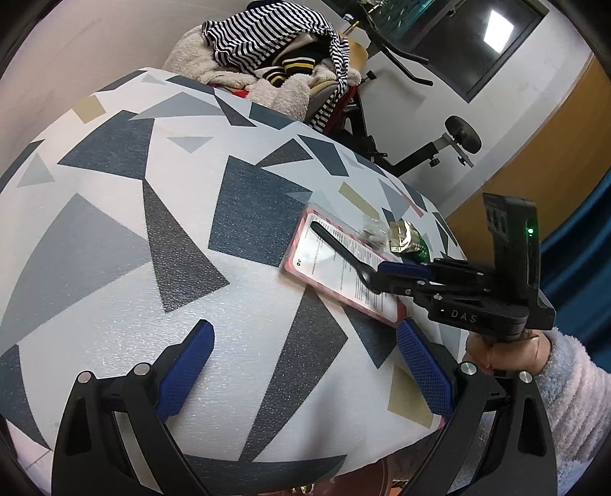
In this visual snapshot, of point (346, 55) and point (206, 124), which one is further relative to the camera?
point (346, 55)

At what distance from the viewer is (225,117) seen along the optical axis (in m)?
0.32

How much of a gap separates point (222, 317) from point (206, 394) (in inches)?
2.19

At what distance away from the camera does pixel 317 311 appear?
0.657ft

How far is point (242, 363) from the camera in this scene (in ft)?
0.46

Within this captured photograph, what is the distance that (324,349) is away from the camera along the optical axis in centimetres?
18.1

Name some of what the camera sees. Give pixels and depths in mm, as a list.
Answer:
- exercise bike [438, 149]: 874 mm
- spork [338, 248]: 242 mm

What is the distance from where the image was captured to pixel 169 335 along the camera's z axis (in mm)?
125

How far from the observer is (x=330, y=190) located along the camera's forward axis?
0.34 m

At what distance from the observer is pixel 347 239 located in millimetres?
264

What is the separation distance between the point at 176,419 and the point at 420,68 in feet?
5.22

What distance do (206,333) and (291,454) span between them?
0.339 ft

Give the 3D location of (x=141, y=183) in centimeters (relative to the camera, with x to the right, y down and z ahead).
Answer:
(-15.1, -6.6, 17.3)

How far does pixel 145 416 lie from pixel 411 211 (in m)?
0.57

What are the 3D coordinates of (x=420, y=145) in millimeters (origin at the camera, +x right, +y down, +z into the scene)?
(662, -618, 1115)

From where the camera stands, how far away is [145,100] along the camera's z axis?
23.9 cm

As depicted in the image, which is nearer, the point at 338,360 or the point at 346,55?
the point at 338,360

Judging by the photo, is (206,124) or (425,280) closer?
(425,280)
